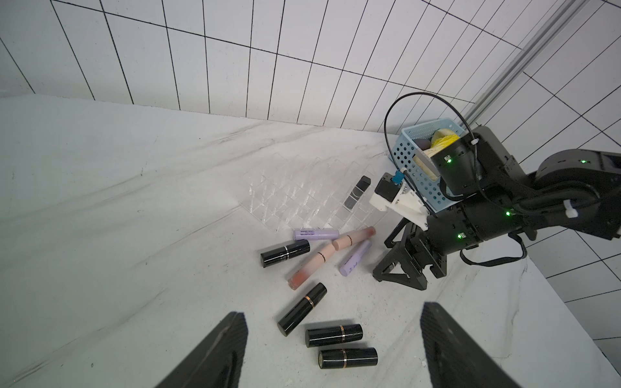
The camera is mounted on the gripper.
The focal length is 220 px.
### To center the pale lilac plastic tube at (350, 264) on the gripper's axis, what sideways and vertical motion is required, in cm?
Right 4.9cm, down 17.2cm

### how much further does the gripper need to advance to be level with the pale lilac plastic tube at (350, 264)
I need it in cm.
21.2cm

